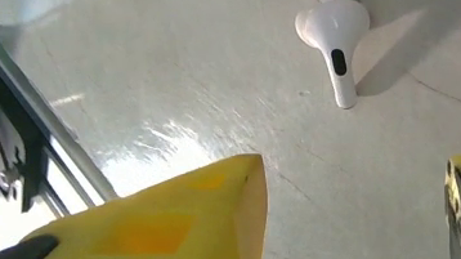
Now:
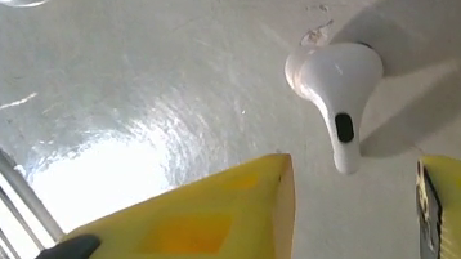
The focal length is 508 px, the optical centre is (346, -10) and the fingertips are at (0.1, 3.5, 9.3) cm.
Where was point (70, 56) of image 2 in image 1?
[127, 32]
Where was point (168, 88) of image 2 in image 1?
[210, 50]
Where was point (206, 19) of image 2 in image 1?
out of view
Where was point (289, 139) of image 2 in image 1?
[309, 82]
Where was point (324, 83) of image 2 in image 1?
[325, 35]
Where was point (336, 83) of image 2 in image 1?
[334, 35]
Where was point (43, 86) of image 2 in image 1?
[103, 63]
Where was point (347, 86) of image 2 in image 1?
[342, 37]
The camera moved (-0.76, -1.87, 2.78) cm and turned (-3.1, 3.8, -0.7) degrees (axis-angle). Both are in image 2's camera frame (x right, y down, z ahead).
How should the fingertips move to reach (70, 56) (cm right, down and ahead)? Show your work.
In image 1: (127, 32)
Lens distortion: small
With the camera's turn undone = (127, 32) rotated by (3.1, -3.8, 0.7) degrees = (86, 2)
Disparity in y = 2 - 56 = -54 px
Pixels from centre = 2 - (-10) = 12 px
Depth = (focal length * move down - pixels from centre * move ahead) / disparity = (508 * (-1.87) - 12 * 2.78) / (-54) = (-949.96 - 33.36) / (-54) = -983.32 / (-54) = 18.2 cm
Right of the camera = (x - centre x) * depth / focal length = (70 - 346) * 18.2 / 508 = -9.9 cm
Down from the camera = (y - centre y) * depth / focal length = (56 - (-10)) * 18.2 / 508 = 2.4 cm
From the fingertips = (right, down, depth) - fingertips = (-9.9, 2.4, 18.2) - (0.1, 3.5, 9.3) = (-10.0, -1.1, 8.9) cm
Would the fingertips close on that exact spot? no
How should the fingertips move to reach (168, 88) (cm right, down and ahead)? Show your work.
In image 1: (210, 50)
Lens distortion: small
With the camera's turn undone = (210, 50) rotated by (3.1, -3.8, 0.7) degrees = (173, 21)
Disparity in y = 21 - 88 = -67 px
Pixels from centre = 21 - (-10) = 31 px
Depth = (focal length * move down - pixels from centre * move ahead) / disparity = (508 * (-1.87) - 31 * 2.78) / (-67) = (-949.96 - 86.18) / (-67) = -1036.14 / (-67) = 15.5 cm
Right of the camera = (x - centre x) * depth / focal length = (168 - 346) * 15.5 / 508 = -5.4 cm
Down from the camera = (y - centre y) * depth / focal length = (88 - (-10)) * 15.5 / 508 = 3.0 cm
From the fingertips = (right, down, depth) - fingertips = (-5.4, 3.0, 15.5) - (0.1, 3.5, 9.3) = (-5.5, -0.5, 6.2) cm
Would the fingertips close on that exact spot? no
